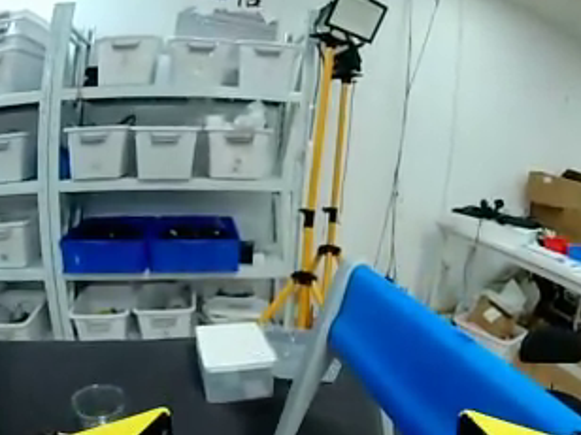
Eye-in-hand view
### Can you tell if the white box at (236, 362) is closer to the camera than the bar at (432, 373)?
No.

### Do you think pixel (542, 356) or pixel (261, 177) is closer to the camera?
Pixel (542, 356).

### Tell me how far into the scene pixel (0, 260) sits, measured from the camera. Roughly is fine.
5 ft.

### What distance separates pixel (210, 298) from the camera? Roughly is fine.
7 ft.

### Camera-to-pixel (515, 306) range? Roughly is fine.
8 ft.

